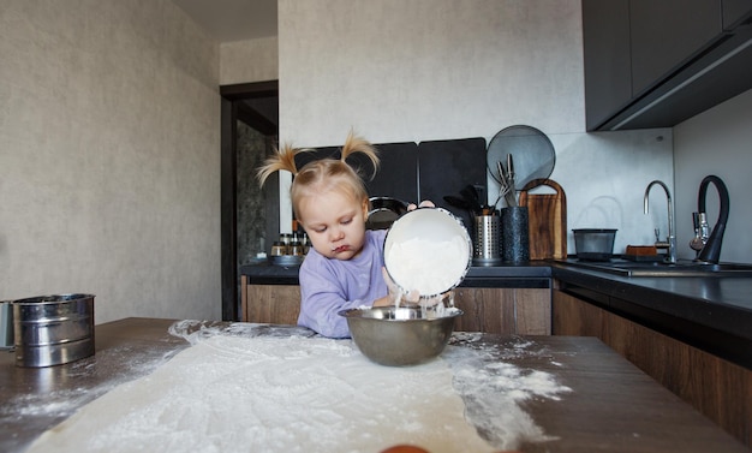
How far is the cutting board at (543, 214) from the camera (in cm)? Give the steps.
Opposite edges: (542, 178), (544, 259)
Physical size ≈ 36.2 cm
Apparent size = √((544 − 542)² + (259 − 178)²) = 81 px
Focal length ≈ 410 px
Distance = focal length × physical size / apparent size = 410 × 36.2 / 81 = 183.2 cm
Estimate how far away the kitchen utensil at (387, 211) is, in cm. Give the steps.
Opposite edges: (368, 211), (407, 211)
Physical size ≈ 18.5 cm
Apparent size = 407 − 368 = 39 px
Distance = focal length × physical size / apparent size = 410 × 18.5 / 39 = 194.5 cm
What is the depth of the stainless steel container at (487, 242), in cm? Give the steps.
Opposite edges: (485, 214), (487, 265)
Physical size ≈ 21.0 cm
Apparent size = √((487 − 485)² + (265 − 214)²) = 51 px
Distance = focal length × physical size / apparent size = 410 × 21.0 / 51 = 168.8 cm
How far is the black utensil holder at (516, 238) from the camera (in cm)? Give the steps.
Opposite edges: (514, 206), (515, 264)
Physical size ≈ 24.3 cm
Apparent size = √((515 − 514)² + (264 − 206)²) = 58 px
Distance = focal length × physical size / apparent size = 410 × 24.3 / 58 = 171.8 cm
